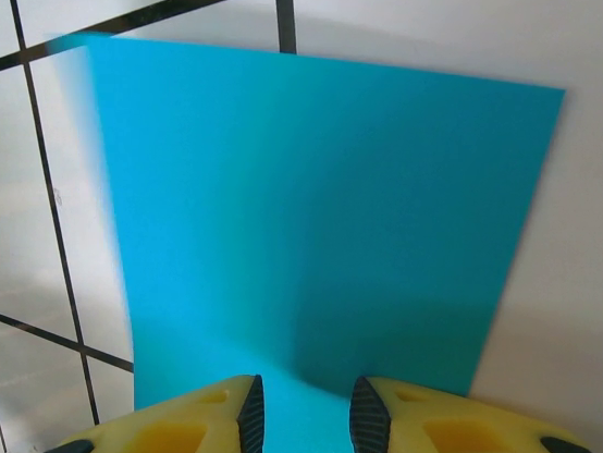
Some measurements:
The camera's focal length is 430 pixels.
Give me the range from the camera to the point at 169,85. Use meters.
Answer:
0.103 m
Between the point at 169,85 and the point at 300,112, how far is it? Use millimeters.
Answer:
38 mm
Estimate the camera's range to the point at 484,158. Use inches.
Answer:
2.7 in
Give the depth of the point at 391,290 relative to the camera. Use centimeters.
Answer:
8.2 cm
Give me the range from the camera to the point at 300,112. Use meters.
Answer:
0.085 m
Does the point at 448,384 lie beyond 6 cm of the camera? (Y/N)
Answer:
Y
